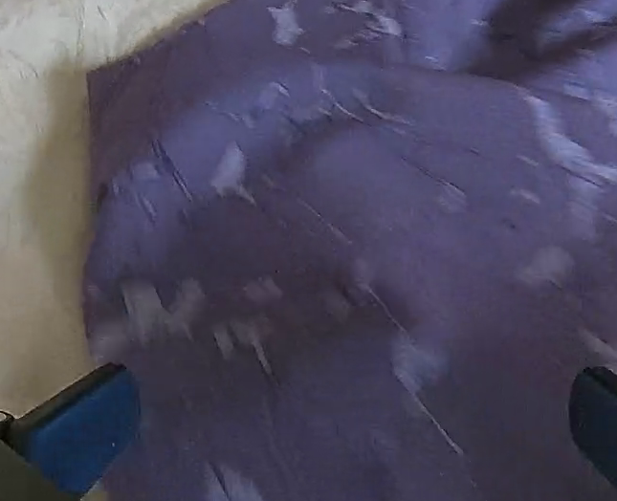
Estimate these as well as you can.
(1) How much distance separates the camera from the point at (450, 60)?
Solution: 24.1 centimeters
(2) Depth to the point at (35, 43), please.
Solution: 23.4 centimeters
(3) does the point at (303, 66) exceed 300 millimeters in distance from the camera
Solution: No
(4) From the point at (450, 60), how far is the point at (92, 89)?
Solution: 12.2 centimeters
